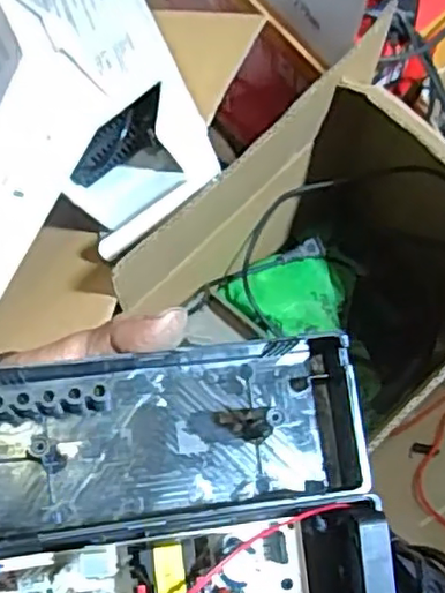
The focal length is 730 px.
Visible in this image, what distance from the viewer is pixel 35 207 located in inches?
22.03

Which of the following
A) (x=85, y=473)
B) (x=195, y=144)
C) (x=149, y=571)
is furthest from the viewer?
(x=195, y=144)

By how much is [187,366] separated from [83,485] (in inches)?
2.80

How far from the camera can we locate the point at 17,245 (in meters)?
0.576

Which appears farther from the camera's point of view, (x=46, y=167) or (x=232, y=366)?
(x=46, y=167)

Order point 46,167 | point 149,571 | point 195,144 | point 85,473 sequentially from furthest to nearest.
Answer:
point 195,144
point 46,167
point 85,473
point 149,571

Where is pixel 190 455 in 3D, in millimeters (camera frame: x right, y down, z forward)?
(-15, 72, 326)

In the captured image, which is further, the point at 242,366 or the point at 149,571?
the point at 242,366

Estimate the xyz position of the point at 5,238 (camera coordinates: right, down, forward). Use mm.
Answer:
(-163, -41, 571)

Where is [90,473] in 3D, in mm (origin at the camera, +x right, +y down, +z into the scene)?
(-59, 79, 317)

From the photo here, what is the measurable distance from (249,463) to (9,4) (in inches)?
15.33

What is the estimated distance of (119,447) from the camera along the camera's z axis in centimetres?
32.2

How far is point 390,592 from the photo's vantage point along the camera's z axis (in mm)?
269

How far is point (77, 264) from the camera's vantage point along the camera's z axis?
0.624m

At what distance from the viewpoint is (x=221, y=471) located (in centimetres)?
32.6

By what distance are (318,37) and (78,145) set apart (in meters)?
0.279

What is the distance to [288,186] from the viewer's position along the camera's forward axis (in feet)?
2.330

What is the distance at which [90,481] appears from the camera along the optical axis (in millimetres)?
316

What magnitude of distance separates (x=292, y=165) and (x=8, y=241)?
0.867 feet

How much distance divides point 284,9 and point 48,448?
0.541 metres

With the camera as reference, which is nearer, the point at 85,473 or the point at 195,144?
the point at 85,473

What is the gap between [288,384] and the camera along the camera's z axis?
34.0 cm

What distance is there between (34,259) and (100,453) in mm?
344
